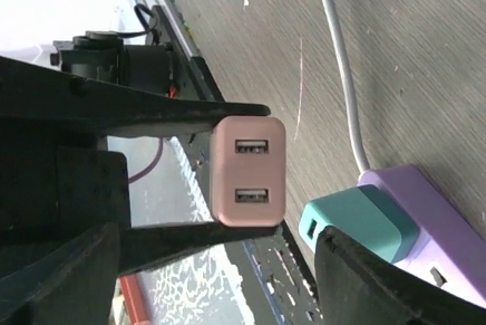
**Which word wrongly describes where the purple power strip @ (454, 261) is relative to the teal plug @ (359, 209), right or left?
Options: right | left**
left

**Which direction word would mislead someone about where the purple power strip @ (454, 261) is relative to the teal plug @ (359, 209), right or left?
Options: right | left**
left

